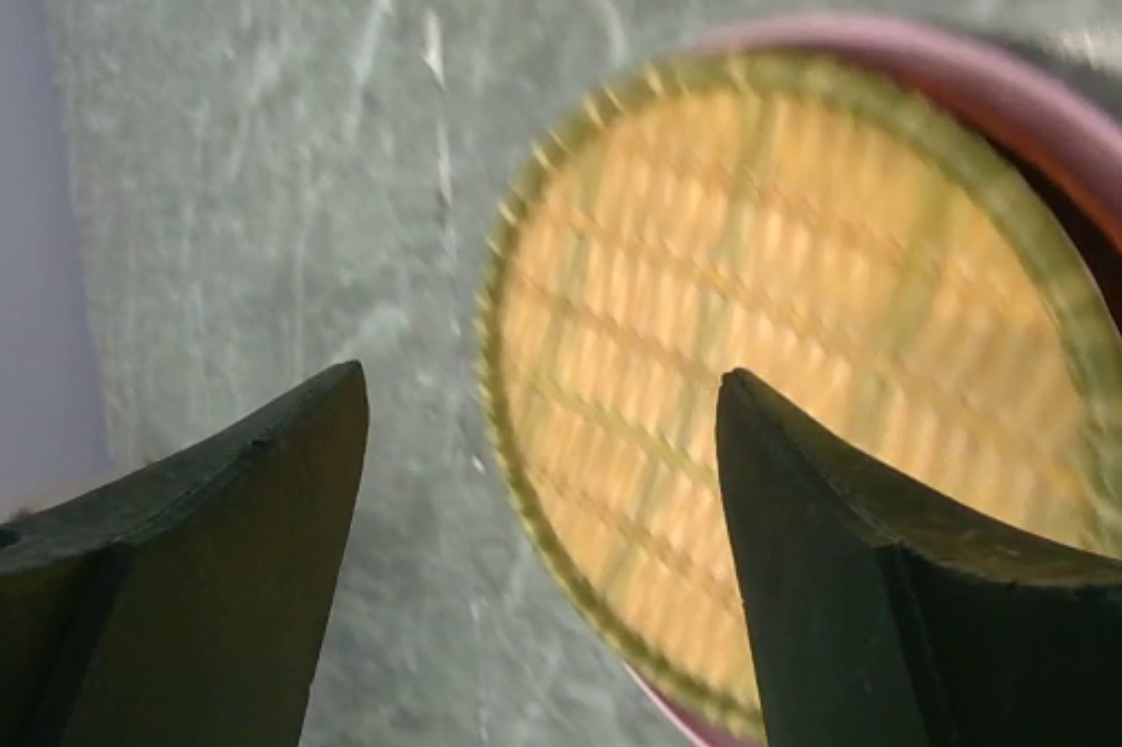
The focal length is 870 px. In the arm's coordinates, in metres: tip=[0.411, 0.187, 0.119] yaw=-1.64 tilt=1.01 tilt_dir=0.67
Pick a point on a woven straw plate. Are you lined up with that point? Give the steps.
Woven straw plate: at (779, 216)
Going straight down, the gripper lands at: (814, 307)
Error right in the image ≈ -0.009 m
Error up in the image ≈ 0.021 m
Image right, in the arm's axes = (cos(yaw), sin(yaw)) = (cos(-1.64), sin(-1.64)) = (-0.069, -0.998)
Image up, in the arm's axes = (-sin(yaw), cos(yaw)) = (0.998, -0.069)
Move = error right × image right + error up × image up = -0.009 × (-0.069, -0.998) + 0.021 × (0.998, -0.069) = (0.022, 0.008) m
Target = tip + move = (0.411, 0.187) + (0.022, 0.008) = (0.433, 0.195) m
Distance to move = √(0.022² + 0.008²) = 0.023 m
Lined up (within 0.02 m)? 0.023 ≥ 0.02, so no
